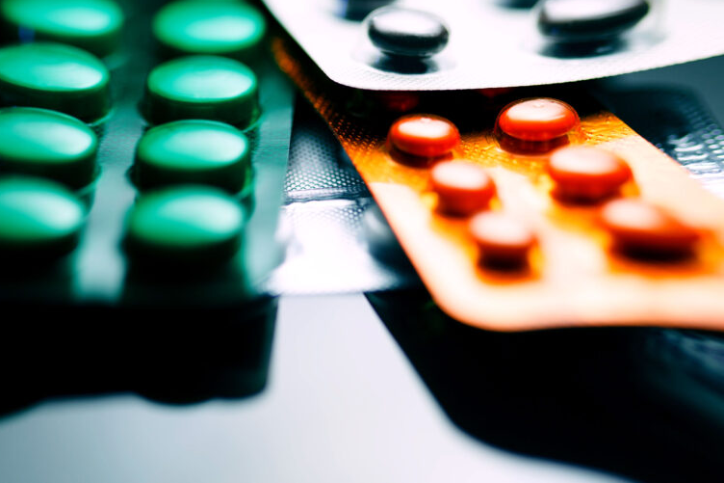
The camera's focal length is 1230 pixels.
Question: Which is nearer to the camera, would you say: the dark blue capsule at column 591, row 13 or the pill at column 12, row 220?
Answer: pill

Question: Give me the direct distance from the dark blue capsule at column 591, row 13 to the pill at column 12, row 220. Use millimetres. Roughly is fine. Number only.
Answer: 62

